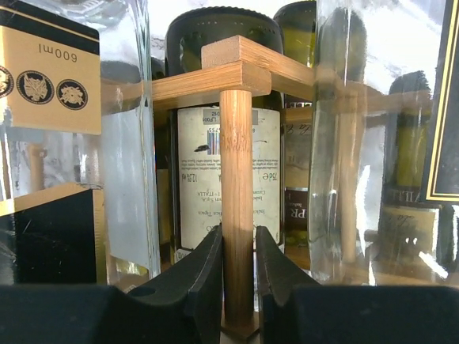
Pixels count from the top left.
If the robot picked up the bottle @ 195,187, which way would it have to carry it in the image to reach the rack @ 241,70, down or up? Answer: Up
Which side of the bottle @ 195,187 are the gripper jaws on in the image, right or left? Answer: Right
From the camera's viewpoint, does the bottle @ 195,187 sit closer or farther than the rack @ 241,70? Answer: Farther
